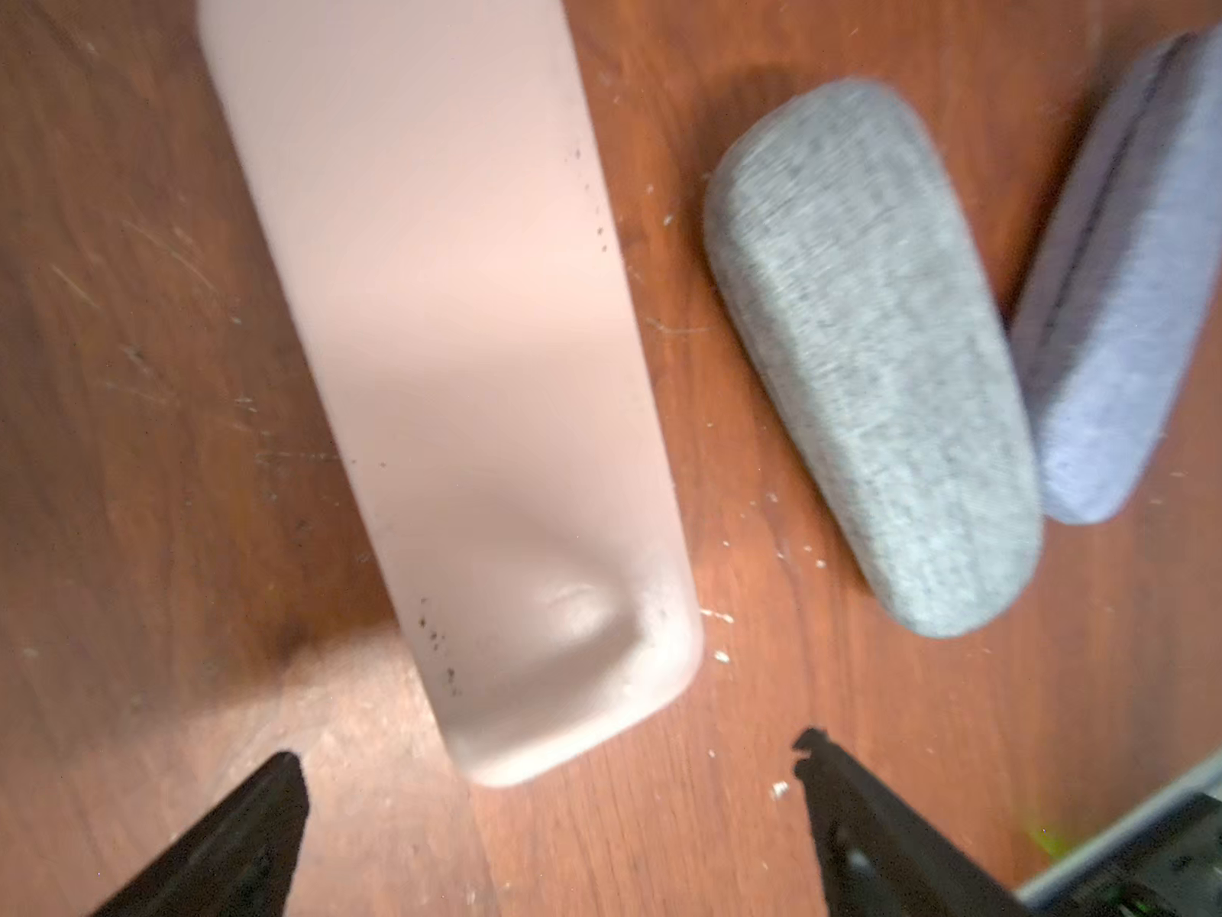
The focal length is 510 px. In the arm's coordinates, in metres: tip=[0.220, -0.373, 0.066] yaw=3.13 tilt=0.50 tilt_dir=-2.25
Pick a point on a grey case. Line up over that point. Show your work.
Grey case: at (868, 358)
Spot straight below the gripper: (548, 729)
Error right in the picture ≈ 0.092 m
Error up in the picture ≈ 0.073 m
Picture right, in the arm's axes = (cos(yaw), sin(yaw)) = (cos(3.13), sin(3.13)) = (-1.000, 0.012)
Picture up, in the arm's axes = (-sin(yaw), cos(yaw)) = (-0.012, -1.000)
Move = error right * picture right + error up * picture up = 0.092 * (-1.000, 0.012) + 0.073 * (-0.012, -1.000) = (-0.093, -0.072) m
Target = tip + move = (0.220, -0.373) + (-0.093, -0.072) = (0.127, -0.445) m
Distance to move = sqrt((-0.093)^2 + (-0.072)^2) = 0.118 m
Lined up already (within 0.02 m)? 0.118 >= 0.02, so no
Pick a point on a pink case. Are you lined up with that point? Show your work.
Pink case: at (473, 358)
Spot straight below the gripper: (548, 729)
Error right in the picture ≈ -0.014 m
Error up in the picture ≈ 0.069 m
Picture right, in the arm's axes = (cos(yaw), sin(yaw)) = (cos(3.13), sin(3.13)) = (-1.000, 0.012)
Picture up, in the arm's axes = (-sin(yaw), cos(yaw)) = (-0.012, -1.000)
Move = error right * picture right + error up * picture up = -0.014 * (-1.000, 0.012) + 0.069 * (-0.012, -1.000) = (0.013, -0.069) m
Target = tip + move = (0.220, -0.373) + (0.013, -0.069) = (0.233, -0.442) m
Distance to move = sqrt(0.013^2 + (-0.069)^2) = 0.070 m
Lined up (within 0.02 m)? 0.070 >= 0.02, so no
